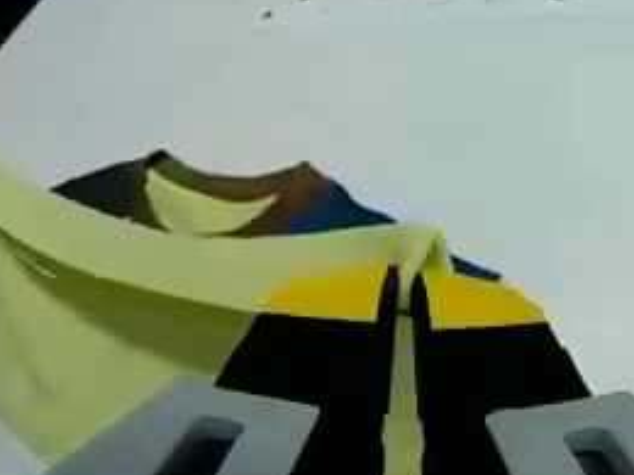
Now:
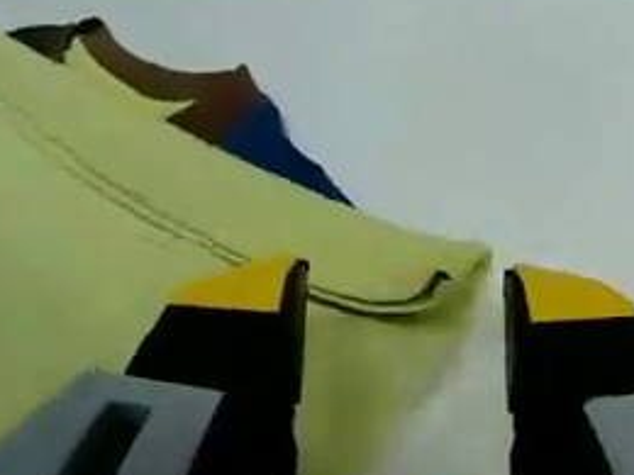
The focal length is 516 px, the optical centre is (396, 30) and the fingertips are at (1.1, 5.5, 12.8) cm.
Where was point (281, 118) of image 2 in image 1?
[348, 192]
